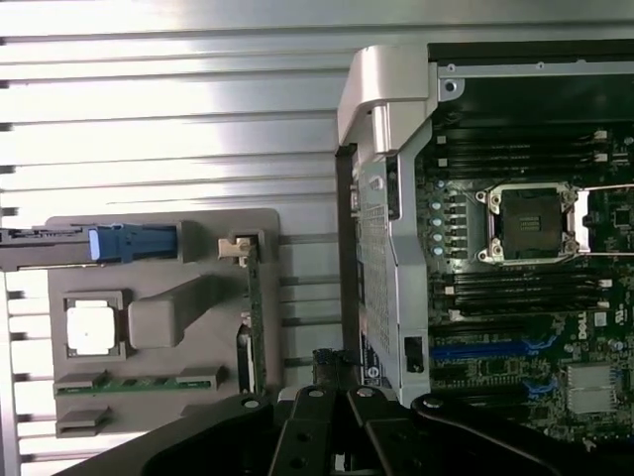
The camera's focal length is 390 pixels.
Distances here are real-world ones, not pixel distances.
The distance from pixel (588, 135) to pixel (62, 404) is 55.3 cm.
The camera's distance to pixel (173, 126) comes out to 37.0 cm.
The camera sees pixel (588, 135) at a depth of 35.6 cm.
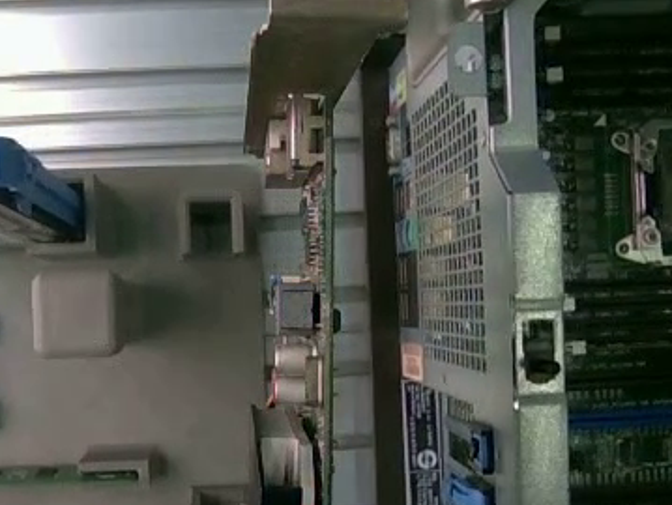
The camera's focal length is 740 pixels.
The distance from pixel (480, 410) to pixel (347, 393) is 13.8 cm.
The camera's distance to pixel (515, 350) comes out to 23.6 cm.
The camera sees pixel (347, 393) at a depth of 39.6 cm.
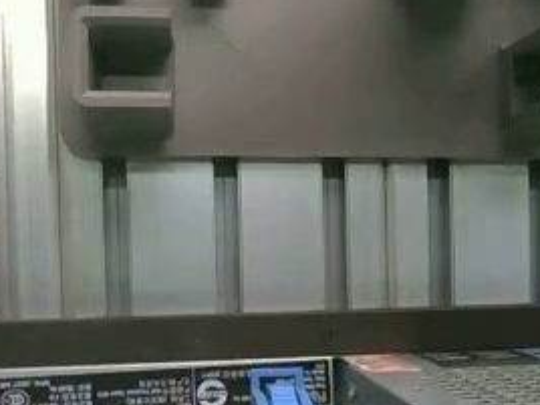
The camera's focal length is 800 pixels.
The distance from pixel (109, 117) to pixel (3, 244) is 6.3 cm.
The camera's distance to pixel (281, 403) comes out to 15.3 cm.
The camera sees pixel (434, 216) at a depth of 29.9 cm.
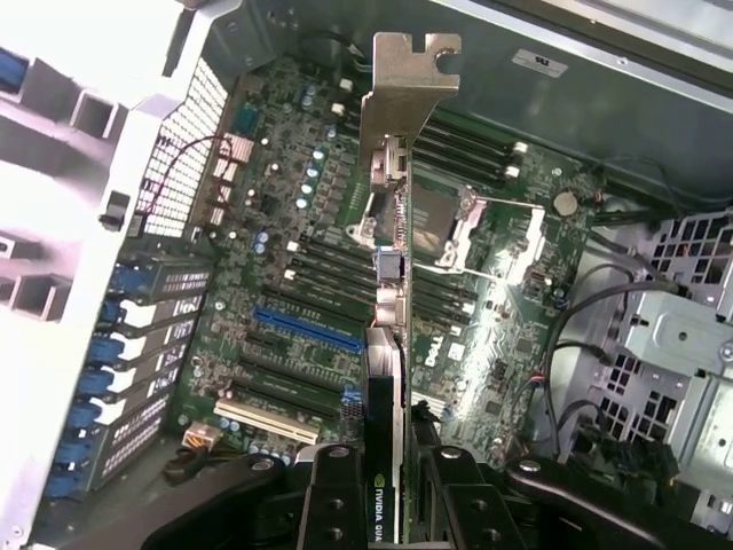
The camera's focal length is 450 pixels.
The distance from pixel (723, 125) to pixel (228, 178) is 31.6 cm.
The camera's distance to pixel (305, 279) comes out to 36.5 cm.
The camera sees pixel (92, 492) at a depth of 27.1 cm.
